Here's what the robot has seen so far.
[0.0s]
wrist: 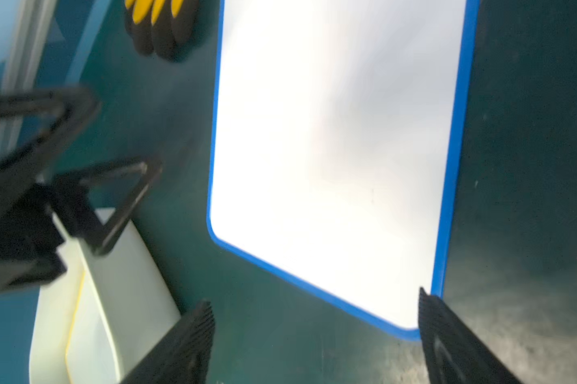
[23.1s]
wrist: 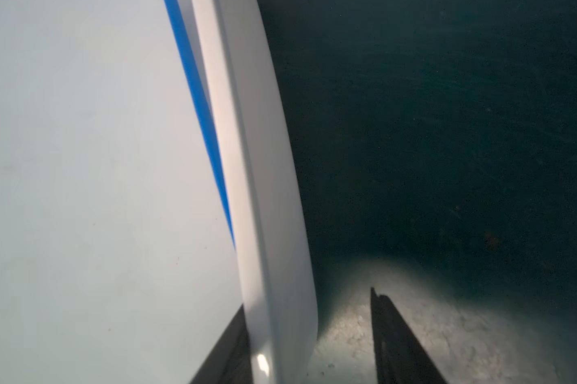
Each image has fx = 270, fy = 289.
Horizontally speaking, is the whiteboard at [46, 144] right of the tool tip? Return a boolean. false
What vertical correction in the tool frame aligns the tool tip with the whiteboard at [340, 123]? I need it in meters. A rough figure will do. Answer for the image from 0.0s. 0.03 meters up
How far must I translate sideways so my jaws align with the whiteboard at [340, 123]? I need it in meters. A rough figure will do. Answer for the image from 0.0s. 0.02 meters right
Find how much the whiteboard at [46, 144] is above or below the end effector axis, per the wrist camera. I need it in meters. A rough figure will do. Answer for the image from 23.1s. 0.04 meters up
